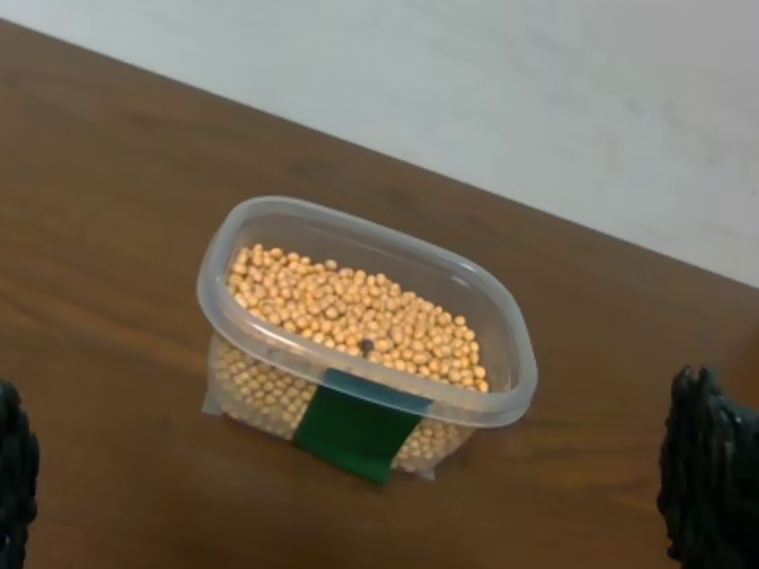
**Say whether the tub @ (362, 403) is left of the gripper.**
Nope

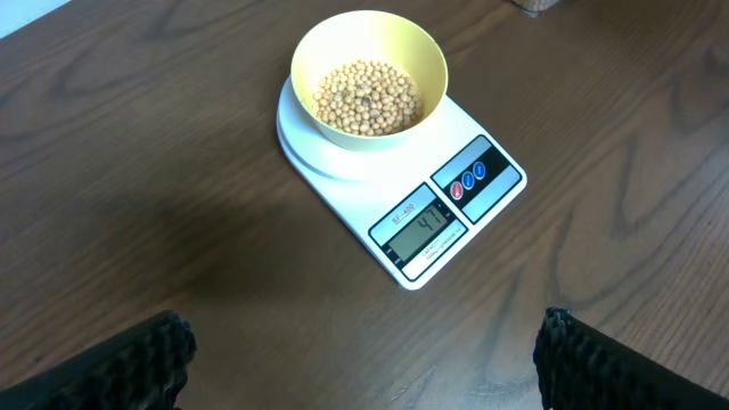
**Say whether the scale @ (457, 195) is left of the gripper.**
Nope

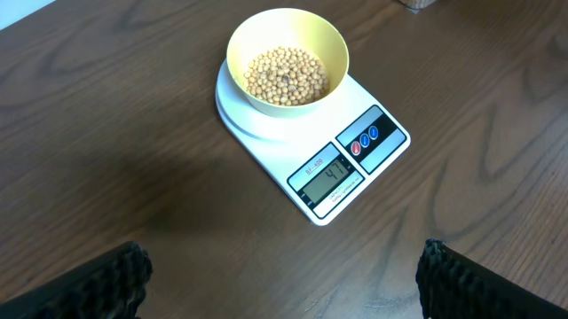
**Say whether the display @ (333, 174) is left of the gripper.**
Nope

